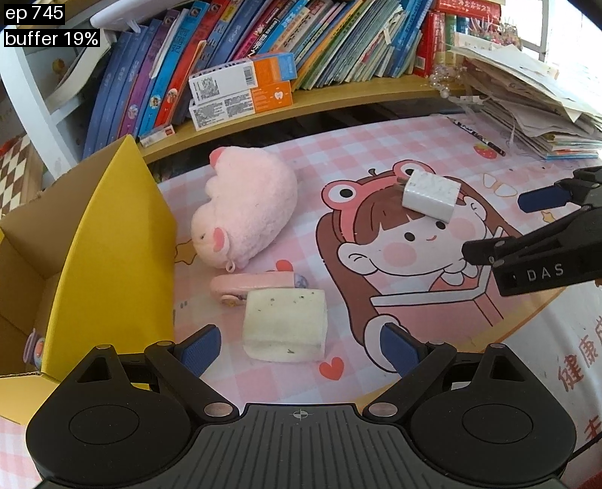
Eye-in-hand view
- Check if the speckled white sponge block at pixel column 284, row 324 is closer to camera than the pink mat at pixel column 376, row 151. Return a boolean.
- true
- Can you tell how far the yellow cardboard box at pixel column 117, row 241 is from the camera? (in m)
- 0.156 m
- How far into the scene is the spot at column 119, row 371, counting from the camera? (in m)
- 0.068 m
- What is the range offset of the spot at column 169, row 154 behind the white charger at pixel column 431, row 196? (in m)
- 0.118 m
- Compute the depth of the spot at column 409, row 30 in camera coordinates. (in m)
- 0.350 m
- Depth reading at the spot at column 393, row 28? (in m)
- 0.341 m
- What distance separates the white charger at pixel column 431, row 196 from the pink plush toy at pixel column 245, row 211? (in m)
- 0.164 m
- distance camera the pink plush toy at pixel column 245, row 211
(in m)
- 0.206 m
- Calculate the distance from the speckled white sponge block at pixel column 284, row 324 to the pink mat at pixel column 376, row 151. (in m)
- 0.264 m
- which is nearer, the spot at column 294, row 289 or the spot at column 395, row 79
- the spot at column 294, row 289
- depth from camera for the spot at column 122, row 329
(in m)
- 0.137 m
